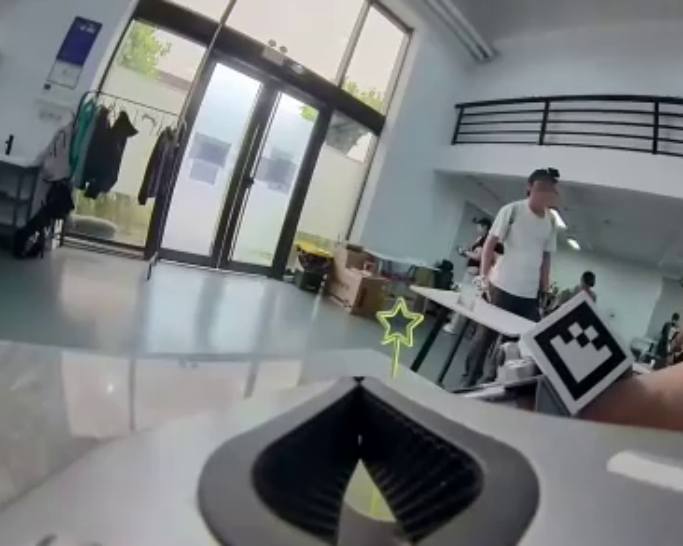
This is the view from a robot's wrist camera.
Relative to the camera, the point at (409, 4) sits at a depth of 119.0 in.
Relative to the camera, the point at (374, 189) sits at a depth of 149.9 in.
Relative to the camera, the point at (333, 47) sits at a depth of 120.3 in.
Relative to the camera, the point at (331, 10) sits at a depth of 111.7 in.
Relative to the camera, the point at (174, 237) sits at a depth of 113.3 in.
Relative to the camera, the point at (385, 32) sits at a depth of 131.1 in.
